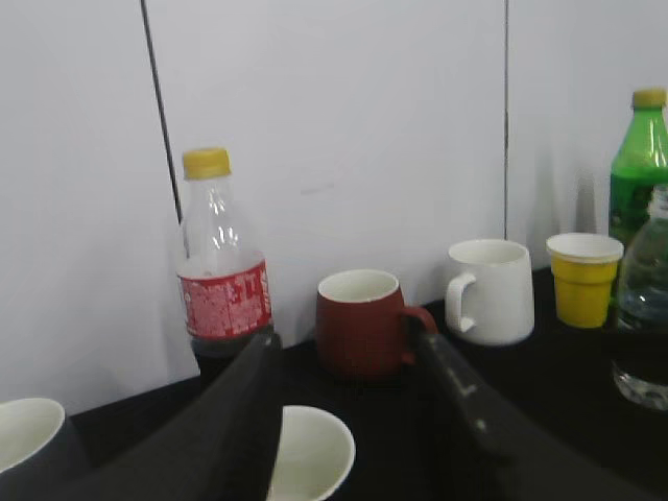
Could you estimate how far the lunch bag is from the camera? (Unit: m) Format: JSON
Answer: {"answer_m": null}
